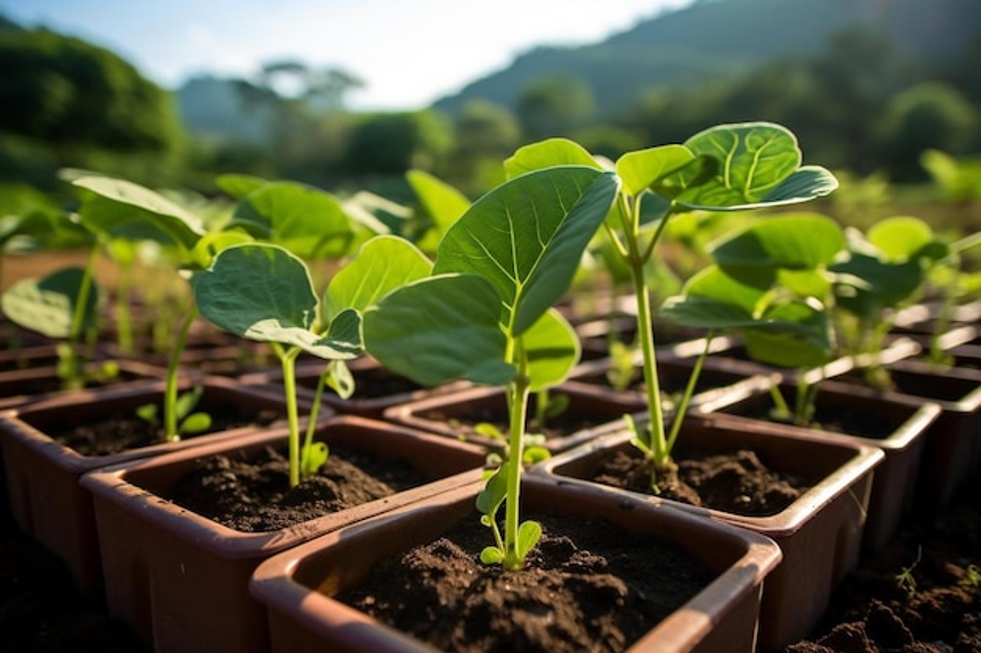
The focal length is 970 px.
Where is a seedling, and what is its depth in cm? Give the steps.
Pixel: (499, 315)
Opposite edges: (483, 559), (527, 174)
Apparent size = sqrt((527 - 483)^2 + (559 - 174)^2) = 388 px
Real size ≈ 9.9 cm
Depth = focal length * real size / apparent size = 970 * 9.9 / 388 = 24.8 cm
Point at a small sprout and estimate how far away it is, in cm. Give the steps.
Pixel: (182, 414)
Opposite edges: (137, 412), (210, 415)
Apparent size = sqrt((210 - 137)^2 + (415 - 412)^2) = 73 px
Real size ≈ 3.0 cm
Depth = focal length * real size / apparent size = 970 * 3.0 / 73 = 39.9 cm
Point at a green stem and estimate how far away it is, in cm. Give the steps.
Pixel: (516, 458)
Opposite edges: (510, 569), (519, 339)
Apparent size = sqrt((519 - 510)^2 + (569 - 339)^2) = 230 px
Real size ≈ 6.2 cm
Depth = focal length * real size / apparent size = 970 * 6.2 / 230 = 26.1 cm
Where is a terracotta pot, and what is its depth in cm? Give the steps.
Pixel: (494, 409)
Opposite edges: (384, 415), (644, 406)
Apparent size = sqrt((644 - 384)^2 + (415 - 406)^2) = 260 px
Real size ≈ 11.8 cm
Depth = focal length * real size / apparent size = 970 * 11.8 / 260 = 44.0 cm
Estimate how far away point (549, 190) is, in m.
0.249
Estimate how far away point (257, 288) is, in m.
0.287
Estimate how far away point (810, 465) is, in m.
0.367
